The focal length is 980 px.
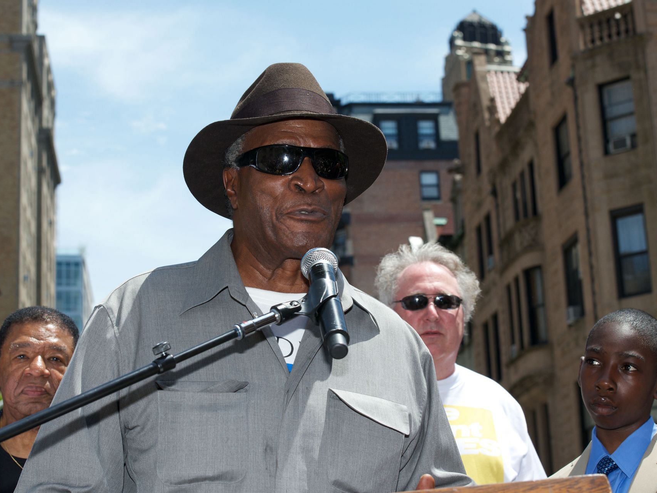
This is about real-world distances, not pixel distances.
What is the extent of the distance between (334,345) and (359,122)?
161cm

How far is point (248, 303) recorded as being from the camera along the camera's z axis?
12.3 feet

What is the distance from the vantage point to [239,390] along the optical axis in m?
3.49

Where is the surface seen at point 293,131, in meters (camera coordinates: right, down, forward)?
(-0.14, -0.48, 4.07)

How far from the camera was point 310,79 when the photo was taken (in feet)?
13.8

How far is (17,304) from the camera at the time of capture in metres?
64.6

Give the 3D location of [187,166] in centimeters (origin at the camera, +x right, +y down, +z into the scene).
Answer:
(-63, -36, 439)

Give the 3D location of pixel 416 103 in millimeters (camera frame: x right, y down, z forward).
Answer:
(5849, -9481, 64931)

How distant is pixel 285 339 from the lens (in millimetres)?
3824

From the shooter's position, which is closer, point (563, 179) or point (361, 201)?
point (563, 179)

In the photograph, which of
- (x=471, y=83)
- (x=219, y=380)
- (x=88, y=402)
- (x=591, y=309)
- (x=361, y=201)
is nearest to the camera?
(x=88, y=402)

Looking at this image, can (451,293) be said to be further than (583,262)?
No

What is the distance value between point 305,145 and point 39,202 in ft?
259

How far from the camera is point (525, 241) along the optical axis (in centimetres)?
2845

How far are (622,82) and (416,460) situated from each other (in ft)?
73.3

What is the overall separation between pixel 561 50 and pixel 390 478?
2438 cm

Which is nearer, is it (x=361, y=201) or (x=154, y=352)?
(x=154, y=352)

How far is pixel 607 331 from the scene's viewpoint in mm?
5162

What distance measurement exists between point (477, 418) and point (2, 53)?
66.2 meters

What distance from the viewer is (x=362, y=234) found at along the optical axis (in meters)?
63.5

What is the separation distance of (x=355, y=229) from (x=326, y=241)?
59580 mm

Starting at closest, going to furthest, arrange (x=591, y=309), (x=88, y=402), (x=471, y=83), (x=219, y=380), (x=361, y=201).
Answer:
(x=88, y=402), (x=219, y=380), (x=591, y=309), (x=471, y=83), (x=361, y=201)

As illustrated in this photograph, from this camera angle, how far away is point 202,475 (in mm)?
3315
